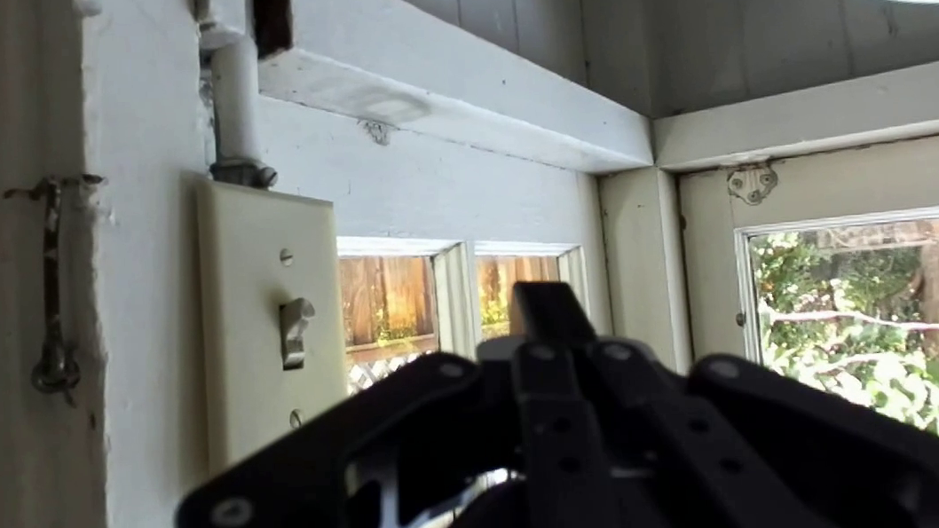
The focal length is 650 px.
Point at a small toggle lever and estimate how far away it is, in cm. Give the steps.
Location: (295, 330)
Edges: (297, 298), (297, 368)
Size in pixels = 368 - 298 = 70 px
Real size: about 2.7 cm
Depth = focal length * real size / size in pixels = 650 * 2.7 / 70 = 25.1 cm
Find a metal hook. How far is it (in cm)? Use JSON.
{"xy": [51, 287], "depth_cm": 20.0}
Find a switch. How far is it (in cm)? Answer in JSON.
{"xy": [252, 242], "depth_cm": 23.5}
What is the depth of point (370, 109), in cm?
35.2
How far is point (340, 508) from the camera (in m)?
0.09
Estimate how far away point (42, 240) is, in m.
0.20
